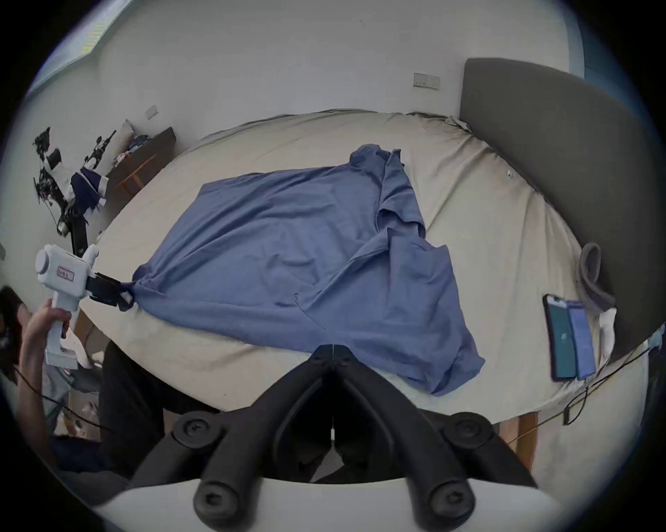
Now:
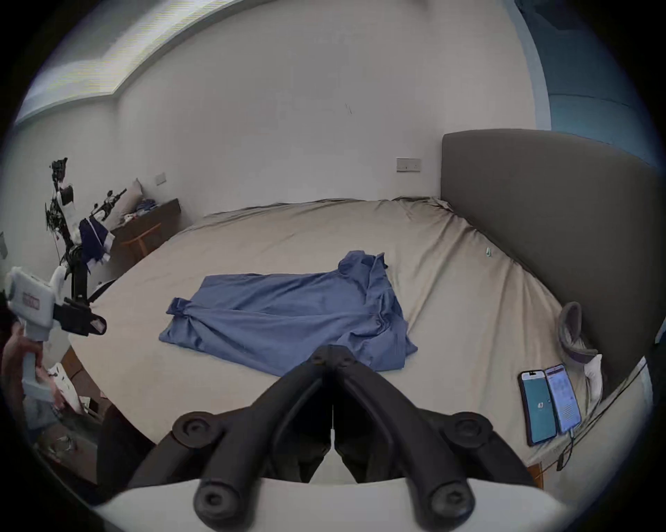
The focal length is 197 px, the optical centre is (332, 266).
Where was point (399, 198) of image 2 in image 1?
[415, 113]
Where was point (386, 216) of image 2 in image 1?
[400, 126]
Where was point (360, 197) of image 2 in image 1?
[372, 109]
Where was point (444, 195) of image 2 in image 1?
[463, 116]
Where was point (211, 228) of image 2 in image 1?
[208, 146]
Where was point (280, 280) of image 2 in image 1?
[283, 175]
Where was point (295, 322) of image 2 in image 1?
[301, 211]
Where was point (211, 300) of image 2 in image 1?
[208, 205]
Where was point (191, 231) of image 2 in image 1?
[188, 153]
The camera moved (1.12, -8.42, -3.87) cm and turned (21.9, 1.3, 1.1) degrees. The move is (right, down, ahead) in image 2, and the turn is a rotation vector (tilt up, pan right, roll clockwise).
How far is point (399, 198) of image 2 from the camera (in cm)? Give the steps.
Same point in image 1: (415, 113)
Lens distortion: too large to triangulate
Depth ≈ 133.1 cm
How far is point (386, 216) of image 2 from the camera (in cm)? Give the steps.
Same point in image 1: (400, 126)
Lens distortion: too large to triangulate
Depth ≈ 101.6 cm
